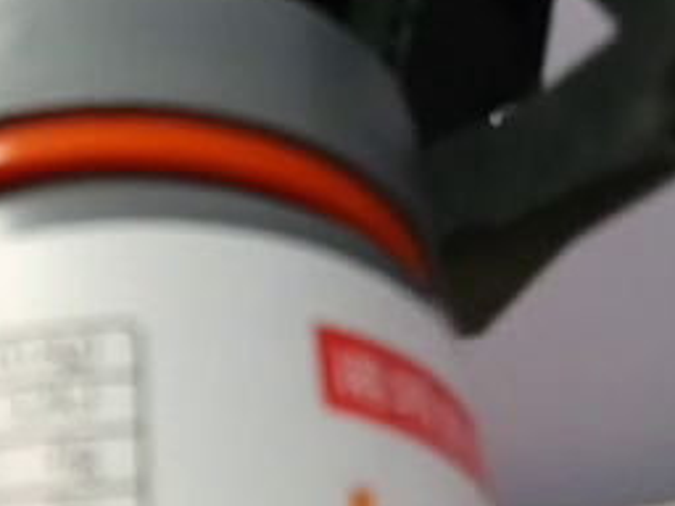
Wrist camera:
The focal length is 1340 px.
The range from the camera to the spot at pixel 209,249 is 8.0 centimeters.
The spot at pixel 589,409 is at a depth of 90.6 centimeters.
The direct distance between the spot at pixel 301,93 and the spot at pixel 191,67 works out to 0.8 centimeters.
The camera depth at the spot at pixel 191,67 is 8.9 centimeters.
The spot at pixel 301,93 is at a depth of 9.3 centimeters.
In camera coordinates, the spot at pixel 154,114 has a depth of 8.6 centimeters.
The depth of the spot at pixel 17,241 is 7.9 centimeters.
The spot at pixel 518,222 lies at roughly 11.4 centimeters from the camera.
